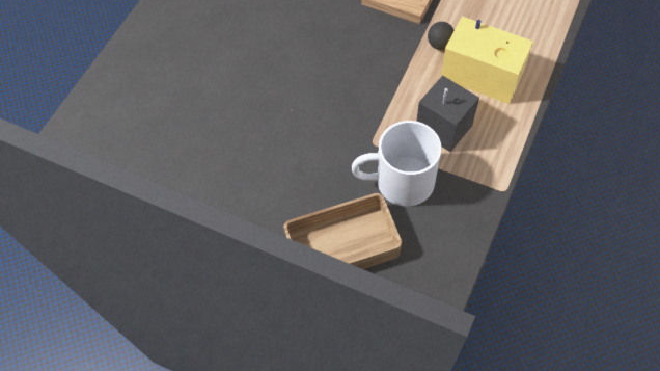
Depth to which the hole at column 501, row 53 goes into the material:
0.5 centimeters
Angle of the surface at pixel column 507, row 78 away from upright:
0 deg
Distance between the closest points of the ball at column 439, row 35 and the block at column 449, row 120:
9.1 centimeters
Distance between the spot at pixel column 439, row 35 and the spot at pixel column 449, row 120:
17.8 centimeters
